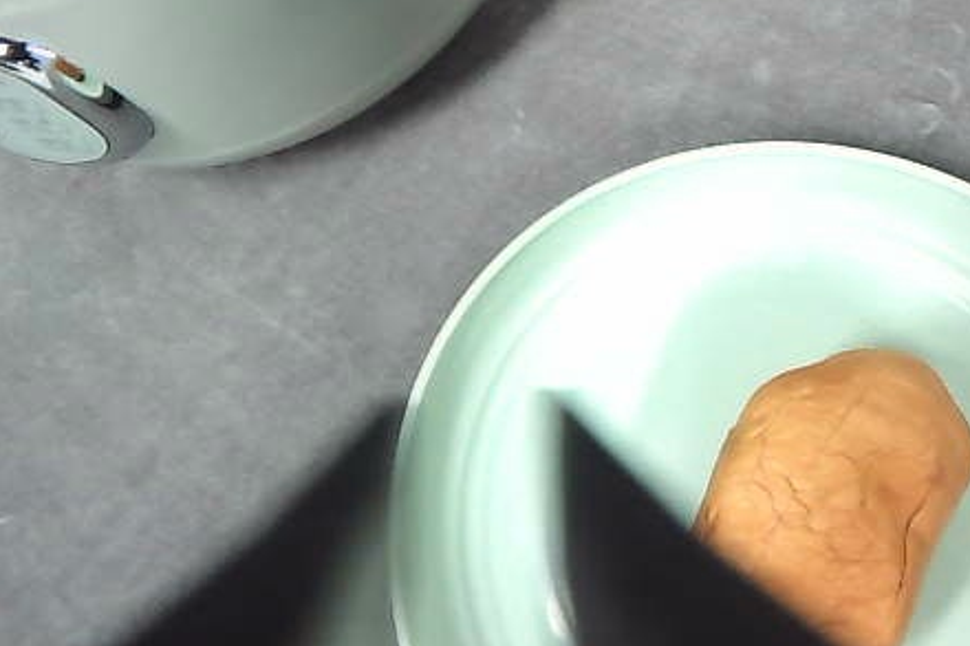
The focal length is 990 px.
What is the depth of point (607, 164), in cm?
31.7
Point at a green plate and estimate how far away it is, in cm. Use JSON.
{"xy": [710, 270], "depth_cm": 28.9}
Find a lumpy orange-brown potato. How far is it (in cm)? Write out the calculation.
Position in the image: (843, 468)
Opposite edges: (787, 604), (894, 350)
Apparent size = sqrt((894 - 787)^2 + (604 - 350)^2) = 276 px
True size ≈ 6.4 cm
Depth = focal length * true size / apparent size = 990 * 6.4 / 276 = 23.0 cm
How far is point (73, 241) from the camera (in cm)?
36.6
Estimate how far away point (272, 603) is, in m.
0.079
